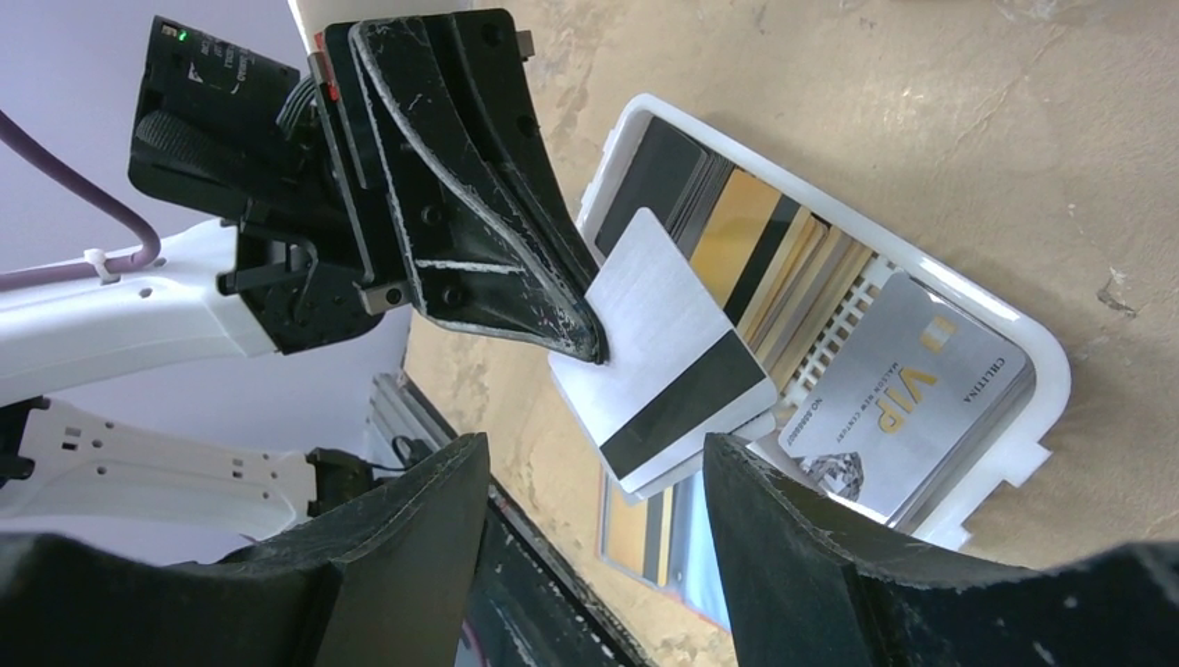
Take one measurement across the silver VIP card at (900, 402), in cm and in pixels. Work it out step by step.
True size ≈ 5.3 cm
Endpoints: (836, 357), (959, 444)
Size in the image = √((959 - 836)² + (444 - 357)²) = 151 px
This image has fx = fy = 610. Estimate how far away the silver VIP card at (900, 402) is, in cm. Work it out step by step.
Depth = focal length · true size / size in the image = 610 · 5.3 / 151 = 21.4 cm
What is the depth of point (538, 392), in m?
0.489
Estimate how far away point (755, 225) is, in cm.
27.8
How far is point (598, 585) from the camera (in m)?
0.403
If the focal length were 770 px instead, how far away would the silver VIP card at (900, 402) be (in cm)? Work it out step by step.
Depth = focal length · true size / size in the image = 770 · 5.3 / 151 = 27.0 cm
